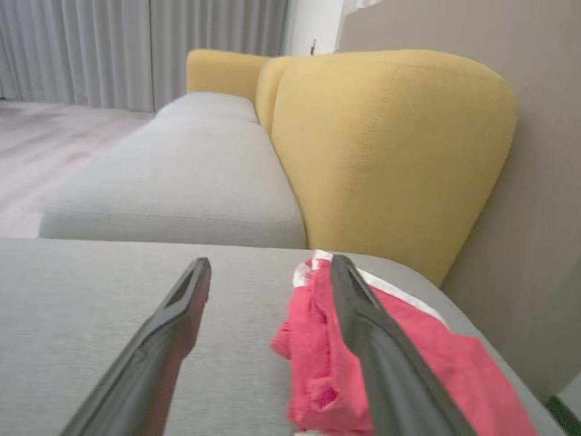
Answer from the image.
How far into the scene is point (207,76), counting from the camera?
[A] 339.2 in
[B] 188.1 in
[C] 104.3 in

C

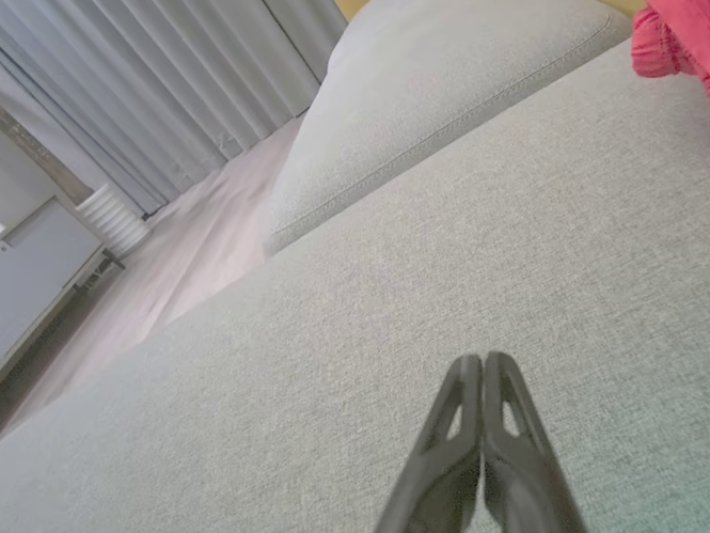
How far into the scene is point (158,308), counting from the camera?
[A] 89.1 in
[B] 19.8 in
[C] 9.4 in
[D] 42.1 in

A

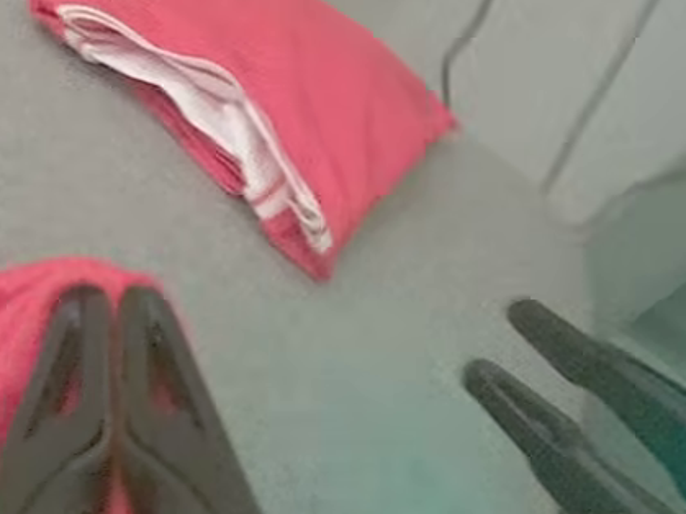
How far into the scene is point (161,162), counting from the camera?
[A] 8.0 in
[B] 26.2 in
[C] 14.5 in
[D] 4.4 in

C

